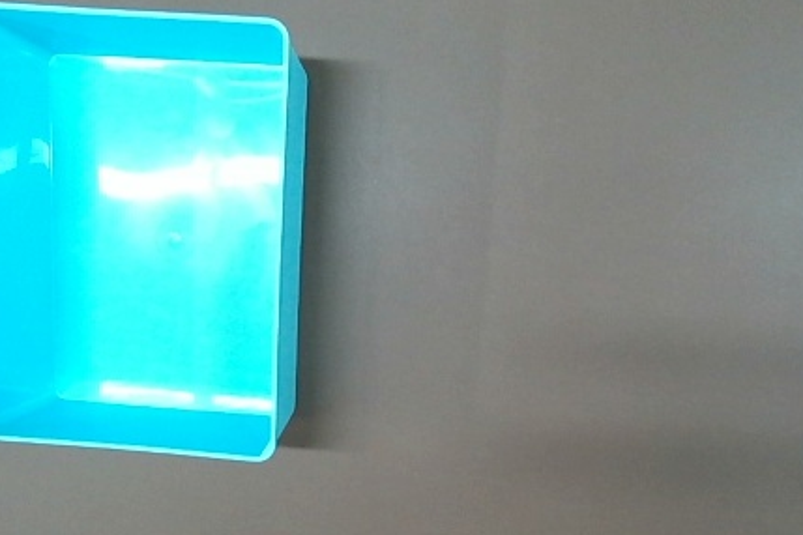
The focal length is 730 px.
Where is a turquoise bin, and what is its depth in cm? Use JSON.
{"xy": [130, 141], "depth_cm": 61.9}
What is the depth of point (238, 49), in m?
0.566
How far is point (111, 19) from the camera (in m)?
0.519
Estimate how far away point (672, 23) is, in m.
0.585
